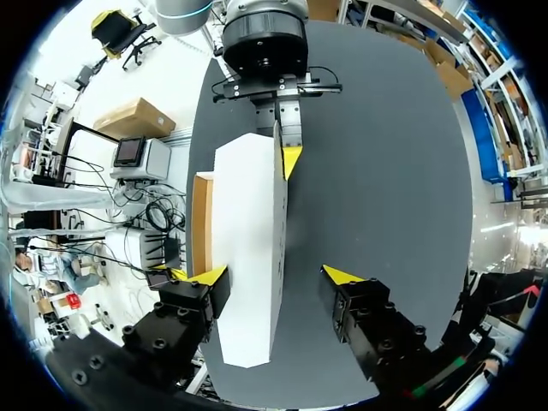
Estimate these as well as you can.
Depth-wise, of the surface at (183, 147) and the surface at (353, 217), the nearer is the surface at (353, 217).
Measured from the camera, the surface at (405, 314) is 269 mm away.
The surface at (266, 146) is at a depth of 121 mm.
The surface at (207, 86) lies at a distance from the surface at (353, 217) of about 408 mm.
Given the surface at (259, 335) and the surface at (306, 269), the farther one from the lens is the surface at (306, 269).
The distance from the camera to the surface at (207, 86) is 322 mm.
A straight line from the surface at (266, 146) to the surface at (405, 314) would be 434 mm long.
